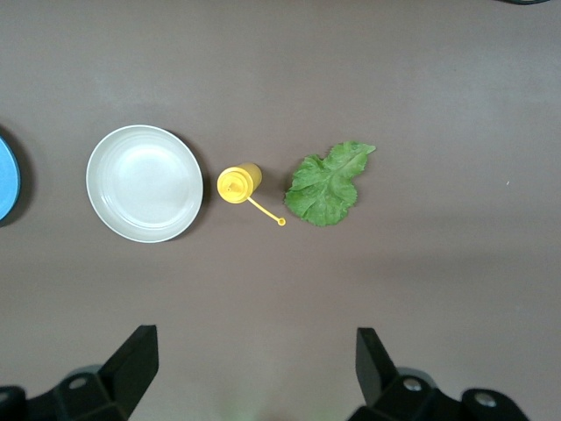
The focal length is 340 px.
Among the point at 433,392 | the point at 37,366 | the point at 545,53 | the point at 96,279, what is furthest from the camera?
the point at 37,366

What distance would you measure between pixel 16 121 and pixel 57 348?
435 mm

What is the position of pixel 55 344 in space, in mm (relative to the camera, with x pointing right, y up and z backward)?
(-449, -261, -663)

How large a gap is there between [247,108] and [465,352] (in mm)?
600

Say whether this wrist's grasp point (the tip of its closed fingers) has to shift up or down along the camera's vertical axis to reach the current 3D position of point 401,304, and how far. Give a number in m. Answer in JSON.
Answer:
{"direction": "down", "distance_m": 0.111}

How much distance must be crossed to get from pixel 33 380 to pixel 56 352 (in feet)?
0.276

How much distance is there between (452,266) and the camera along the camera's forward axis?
60.4 centimetres

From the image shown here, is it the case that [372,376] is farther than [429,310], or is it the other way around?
[429,310]

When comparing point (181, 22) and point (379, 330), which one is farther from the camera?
point (379, 330)

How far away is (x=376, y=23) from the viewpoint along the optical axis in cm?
52.7

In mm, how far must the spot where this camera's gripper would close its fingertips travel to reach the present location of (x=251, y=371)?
560

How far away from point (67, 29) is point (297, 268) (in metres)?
0.552

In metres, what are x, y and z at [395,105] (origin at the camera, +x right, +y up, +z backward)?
(0.184, 0.173, -0.552)

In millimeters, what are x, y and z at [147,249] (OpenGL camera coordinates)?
(-246, -69, -616)

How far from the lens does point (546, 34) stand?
0.522 metres

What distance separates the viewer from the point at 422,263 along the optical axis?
1.983 ft

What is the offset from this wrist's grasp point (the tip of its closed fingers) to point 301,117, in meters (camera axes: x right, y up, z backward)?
(0.041, 0.216, -0.397)

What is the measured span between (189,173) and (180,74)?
0.162 metres

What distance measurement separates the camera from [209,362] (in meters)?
0.660

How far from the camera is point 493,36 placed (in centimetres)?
52.5

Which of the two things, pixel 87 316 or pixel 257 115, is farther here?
pixel 87 316

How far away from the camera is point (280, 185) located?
1.921 feet

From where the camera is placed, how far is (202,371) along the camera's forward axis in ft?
2.181

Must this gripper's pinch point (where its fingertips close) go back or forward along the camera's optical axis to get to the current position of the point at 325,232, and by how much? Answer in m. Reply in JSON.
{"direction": "forward", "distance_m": 0.436}

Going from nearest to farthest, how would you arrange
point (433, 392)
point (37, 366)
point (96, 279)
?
point (433, 392) < point (96, 279) < point (37, 366)

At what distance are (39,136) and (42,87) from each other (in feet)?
0.271

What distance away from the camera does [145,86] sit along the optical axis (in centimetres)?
55.8
